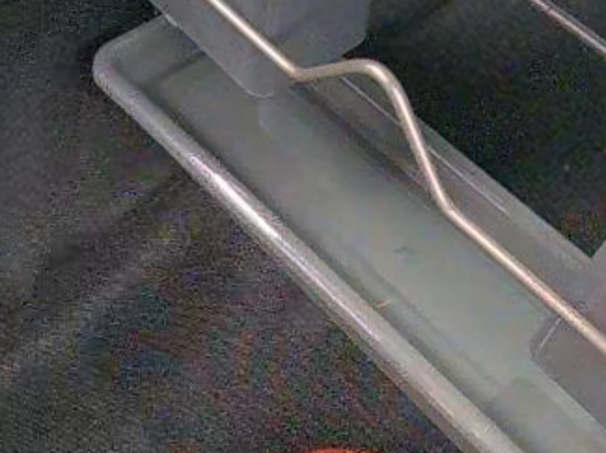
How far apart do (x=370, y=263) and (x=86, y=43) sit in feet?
0.44

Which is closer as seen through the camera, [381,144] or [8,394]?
[8,394]

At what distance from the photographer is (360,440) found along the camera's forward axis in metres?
0.20

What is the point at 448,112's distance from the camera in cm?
26.4

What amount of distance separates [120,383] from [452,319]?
0.10 m

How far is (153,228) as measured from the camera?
0.762ft

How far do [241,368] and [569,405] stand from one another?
91mm

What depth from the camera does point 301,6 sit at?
189mm

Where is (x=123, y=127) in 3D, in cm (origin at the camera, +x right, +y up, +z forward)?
(-6.1, 3.3, 25.3)

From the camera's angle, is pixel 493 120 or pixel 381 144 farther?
pixel 493 120

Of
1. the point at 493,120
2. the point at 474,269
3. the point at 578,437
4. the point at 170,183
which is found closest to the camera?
the point at 578,437

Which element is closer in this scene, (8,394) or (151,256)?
(8,394)

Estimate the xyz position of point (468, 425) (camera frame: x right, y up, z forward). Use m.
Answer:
(0.044, -0.053, 0.190)

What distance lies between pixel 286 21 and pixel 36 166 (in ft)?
0.34

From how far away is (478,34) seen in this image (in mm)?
286

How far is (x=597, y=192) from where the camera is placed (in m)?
0.25

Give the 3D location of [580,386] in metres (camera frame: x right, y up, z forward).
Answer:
(0.063, -0.036, 0.164)

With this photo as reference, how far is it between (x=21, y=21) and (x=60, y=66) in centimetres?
2.7

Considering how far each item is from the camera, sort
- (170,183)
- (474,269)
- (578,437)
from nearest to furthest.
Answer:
1. (578,437)
2. (474,269)
3. (170,183)

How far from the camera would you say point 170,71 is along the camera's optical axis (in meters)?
0.25

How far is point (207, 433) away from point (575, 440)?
9.9 cm

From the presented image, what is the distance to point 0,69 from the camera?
0.26 meters

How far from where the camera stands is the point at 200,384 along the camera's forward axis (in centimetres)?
20.5
